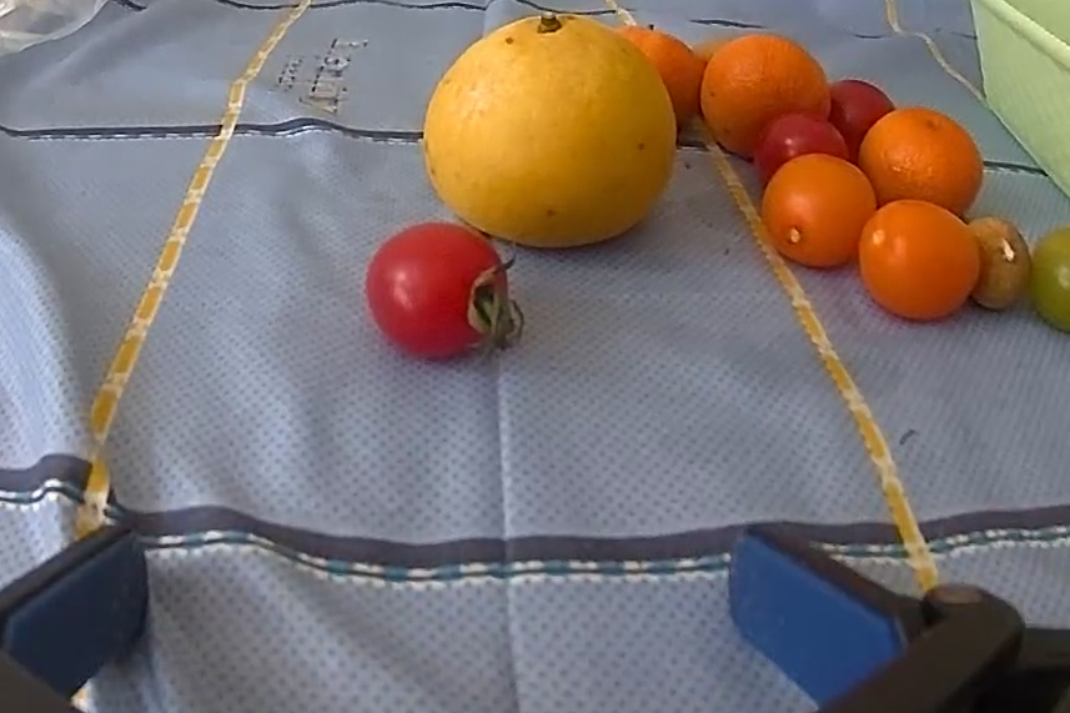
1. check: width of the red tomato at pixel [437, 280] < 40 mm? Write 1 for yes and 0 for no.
1
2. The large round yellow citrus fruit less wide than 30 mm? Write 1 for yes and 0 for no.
0
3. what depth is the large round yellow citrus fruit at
207 mm.
